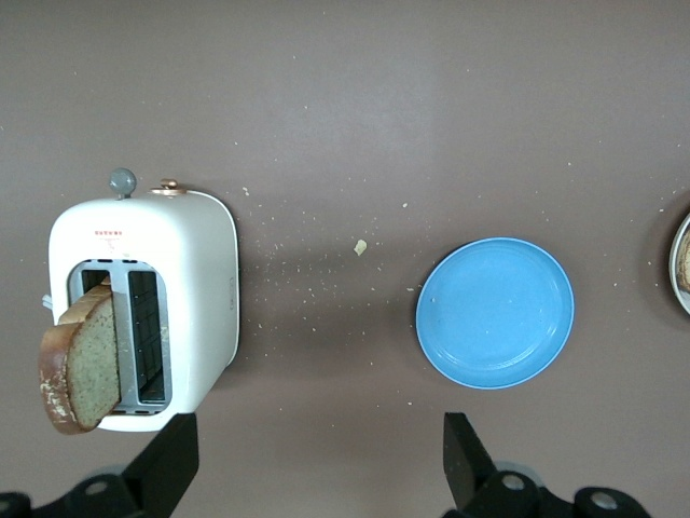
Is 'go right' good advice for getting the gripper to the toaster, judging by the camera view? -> no
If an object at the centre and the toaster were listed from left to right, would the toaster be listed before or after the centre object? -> before
